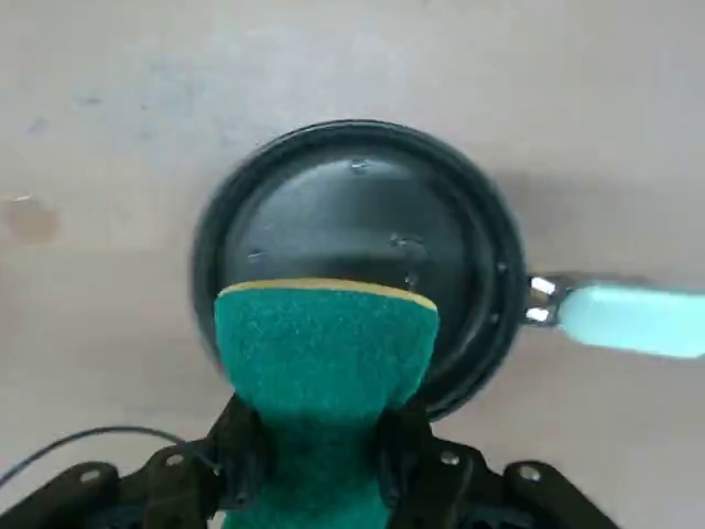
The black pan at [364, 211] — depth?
22.2 cm
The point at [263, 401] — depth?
12.2 cm
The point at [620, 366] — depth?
24.0 cm
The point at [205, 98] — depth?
21.2 cm
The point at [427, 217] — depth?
22.1 cm
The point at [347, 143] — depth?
20.4 cm
